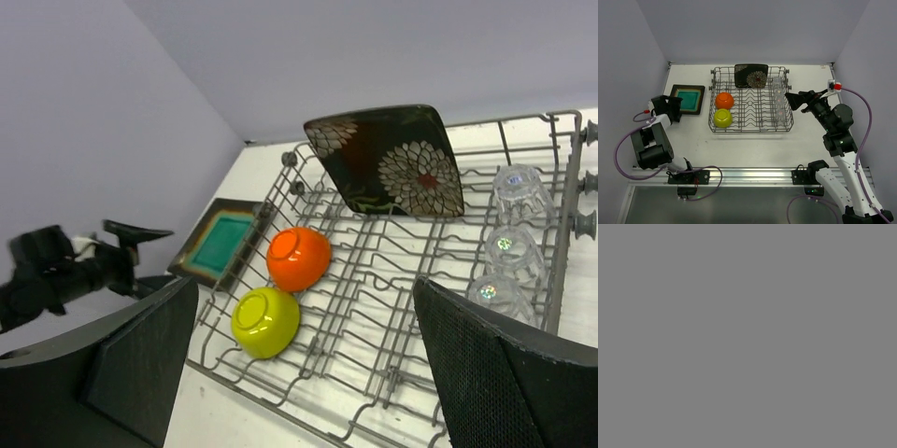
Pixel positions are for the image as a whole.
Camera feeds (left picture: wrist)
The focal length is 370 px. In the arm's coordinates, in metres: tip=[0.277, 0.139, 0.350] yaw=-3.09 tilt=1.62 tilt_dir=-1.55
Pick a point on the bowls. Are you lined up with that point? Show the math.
Bowls: at (299, 259)
Going straight down, the gripper lands at: (482, 445)
Offset right in the image: about -0.177 m
Offset up in the image: about 0.268 m
Image right, in the arm's axes = (cos(yaw), sin(yaw)) = (cos(-3.09), sin(-3.09)) = (-0.999, -0.052)
Image up, in the arm's axes = (-sin(yaw), cos(yaw)) = (0.052, -0.999)
Move = offset right * image right + offset up * image up = -0.177 * (-0.999, -0.052) + 0.268 * (0.052, -0.999) = (0.191, -0.259) m
Goal = tip + move = (0.277, 0.139) + (0.191, -0.259) = (0.468, -0.120) m
Length of the move = sqrt(0.191^2 + (-0.259)^2) = 0.322 m
Lined up (within 0.02 m)? 0.322 >= 0.02, so no
